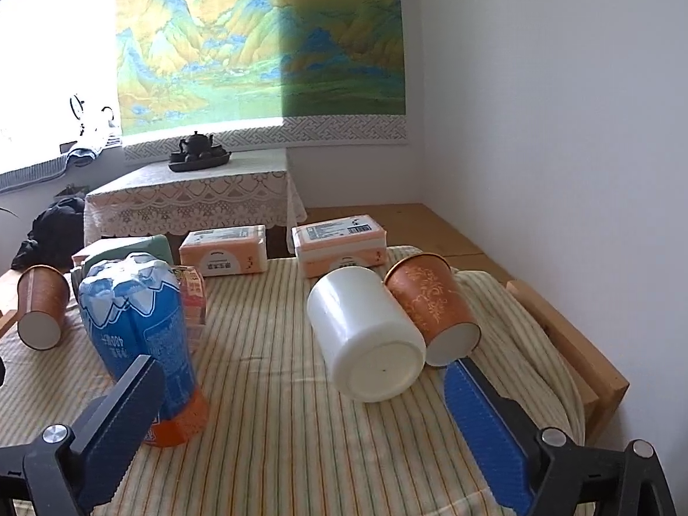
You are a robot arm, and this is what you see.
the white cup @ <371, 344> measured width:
7 cm
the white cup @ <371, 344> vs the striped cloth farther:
the white cup
